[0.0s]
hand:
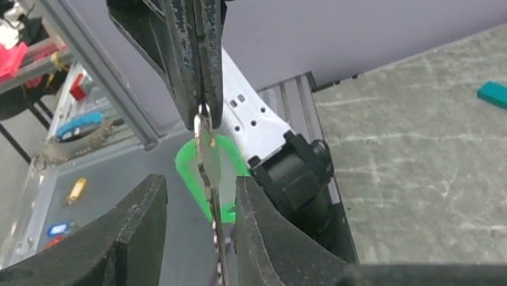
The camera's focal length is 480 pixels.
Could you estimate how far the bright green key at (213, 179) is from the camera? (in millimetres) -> 155
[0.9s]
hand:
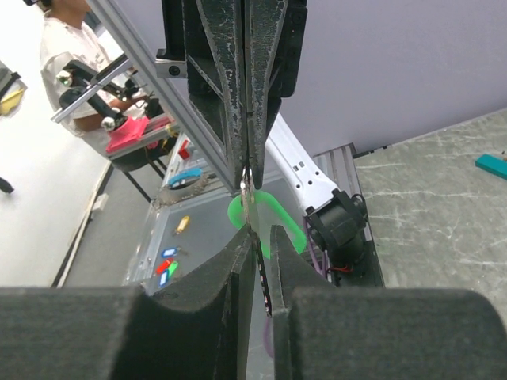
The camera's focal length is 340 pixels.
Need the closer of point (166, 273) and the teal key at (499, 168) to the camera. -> teal key at (499, 168)
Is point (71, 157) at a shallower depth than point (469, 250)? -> Nope.
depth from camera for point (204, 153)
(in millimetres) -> 797
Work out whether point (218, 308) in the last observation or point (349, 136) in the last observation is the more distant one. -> point (349, 136) in the last observation
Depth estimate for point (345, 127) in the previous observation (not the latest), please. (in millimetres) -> 726
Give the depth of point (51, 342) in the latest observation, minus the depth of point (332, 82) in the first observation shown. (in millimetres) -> -813
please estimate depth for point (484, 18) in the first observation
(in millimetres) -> 780
